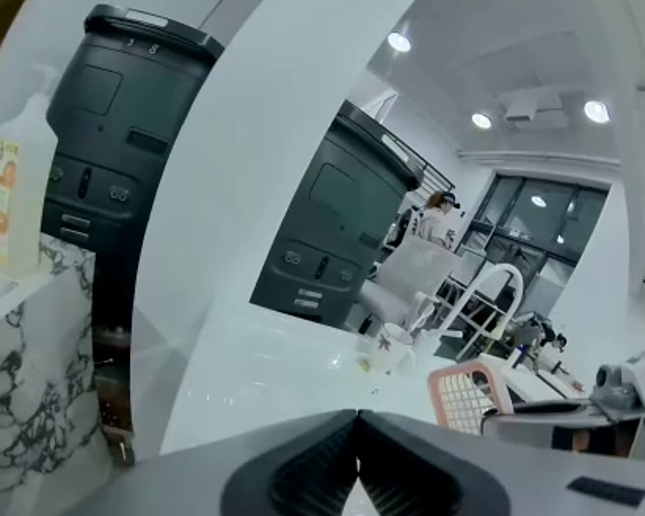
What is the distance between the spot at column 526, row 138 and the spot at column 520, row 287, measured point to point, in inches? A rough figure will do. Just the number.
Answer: 255
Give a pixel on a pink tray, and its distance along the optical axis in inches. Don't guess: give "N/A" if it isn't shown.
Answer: column 468, row 397, 7 inches
